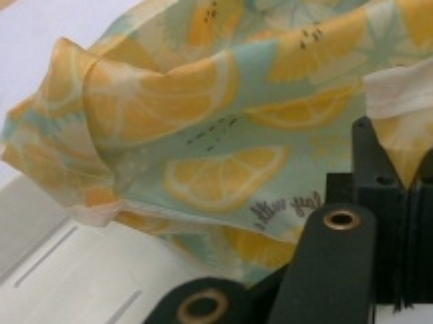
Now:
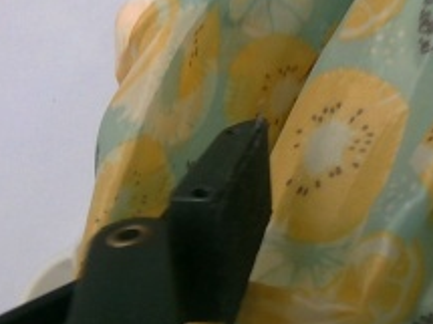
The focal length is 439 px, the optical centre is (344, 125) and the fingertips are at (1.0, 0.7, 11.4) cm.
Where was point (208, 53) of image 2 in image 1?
[225, 21]
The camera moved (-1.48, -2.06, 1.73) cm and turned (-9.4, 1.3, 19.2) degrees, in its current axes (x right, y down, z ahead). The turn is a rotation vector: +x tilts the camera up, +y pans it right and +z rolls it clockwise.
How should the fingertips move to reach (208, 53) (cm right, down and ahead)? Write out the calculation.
Same point in image 1: (225, 21)
Lens distortion: small
Without the rotation = (225, 21) rotated by (9.4, -1.3, -19.2) degrees = (167, -8)
Disparity in y = -8 - 53 = -61 px
Pixels from centre = -8 - 125 = -133 px
Depth = (focal length * move down - pixels from centre * move ahead) / disparity = (439 * (-2.06) - (-133) * 1.73) / (-61) = (-904.34 - (-230.09)) / (-61) = -674.25 / (-61) = 11.1 cm
Right of the camera = (x - centre x) * depth / focal length = (208 - 344) * 11.1 / 439 = -3.4 cm
Down from the camera = (y - centre y) * depth / focal length = (53 - 125) * 11.1 / 439 = -1.8 cm
From the fingertips = (right, down, depth) - fingertips = (-3.4, -1.8, 11.1) - (1.0, 0.7, 11.4) = (-4.4, -2.5, -0.3) cm
Between the fingers? no
